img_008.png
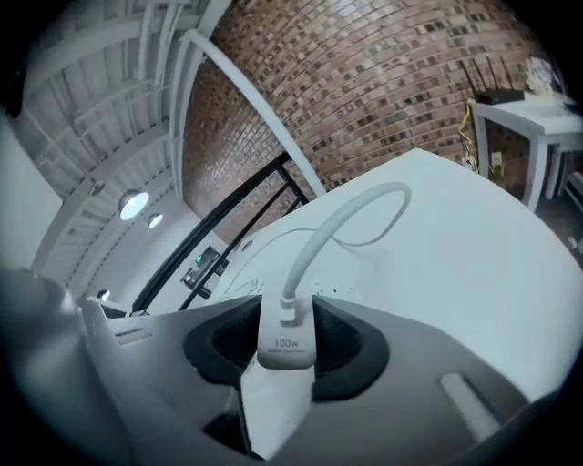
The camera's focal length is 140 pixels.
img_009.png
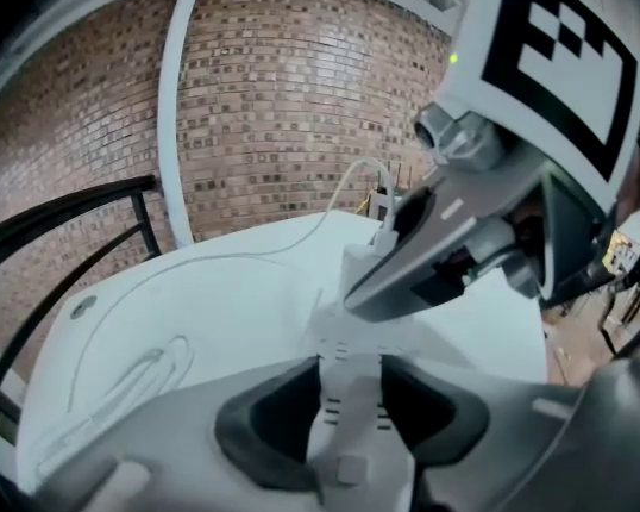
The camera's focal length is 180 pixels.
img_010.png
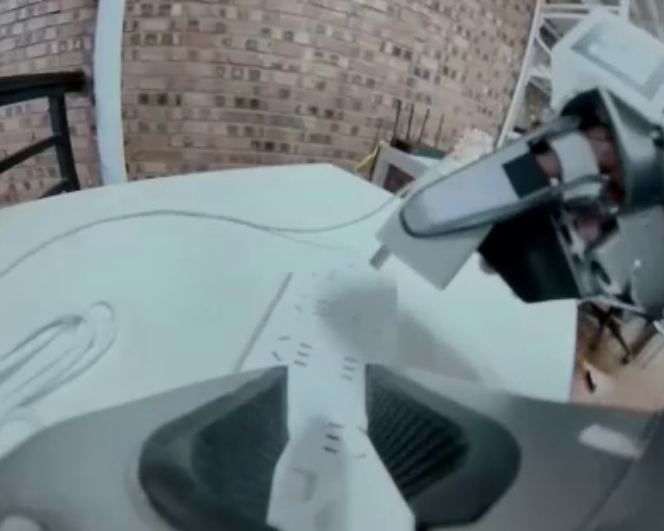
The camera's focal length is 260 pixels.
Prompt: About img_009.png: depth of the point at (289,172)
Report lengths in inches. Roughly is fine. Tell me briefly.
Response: Its depth is about 40 inches.

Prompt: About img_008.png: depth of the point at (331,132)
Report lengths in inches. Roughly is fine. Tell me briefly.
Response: Depth: 33 inches.

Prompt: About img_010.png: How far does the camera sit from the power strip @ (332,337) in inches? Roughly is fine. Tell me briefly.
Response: It's roughly 7 inches from the lens.

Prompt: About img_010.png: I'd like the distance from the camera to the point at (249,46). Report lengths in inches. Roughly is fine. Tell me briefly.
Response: The depth is 30 inches.

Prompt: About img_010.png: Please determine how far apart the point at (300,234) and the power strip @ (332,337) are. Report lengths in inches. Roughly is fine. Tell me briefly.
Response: It comes to 7 inches.

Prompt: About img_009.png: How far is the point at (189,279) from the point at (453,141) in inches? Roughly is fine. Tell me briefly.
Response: 13 inches

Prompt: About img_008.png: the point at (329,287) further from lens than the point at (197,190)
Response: no

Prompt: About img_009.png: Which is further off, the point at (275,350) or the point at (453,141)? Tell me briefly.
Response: Looks like the point at (275,350).

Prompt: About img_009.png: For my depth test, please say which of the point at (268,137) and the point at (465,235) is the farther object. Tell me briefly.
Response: The point at (268,137) sits farther back.

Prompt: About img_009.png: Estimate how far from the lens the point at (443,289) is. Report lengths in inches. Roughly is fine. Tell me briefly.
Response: Its depth is about 3 inches.

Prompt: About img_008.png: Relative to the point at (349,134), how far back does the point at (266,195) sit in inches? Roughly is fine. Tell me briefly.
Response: It's 37 inches farther away.

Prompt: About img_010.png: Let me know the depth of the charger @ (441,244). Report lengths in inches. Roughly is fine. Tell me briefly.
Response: Its depth is about 6 inches.

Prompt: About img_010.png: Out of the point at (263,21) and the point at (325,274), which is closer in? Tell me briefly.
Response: Looks like the point at (325,274).

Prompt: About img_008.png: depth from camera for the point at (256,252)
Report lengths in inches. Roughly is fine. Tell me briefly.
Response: 18 inches from the camera.

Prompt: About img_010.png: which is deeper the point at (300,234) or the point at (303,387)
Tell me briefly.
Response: It would be the point at (300,234).

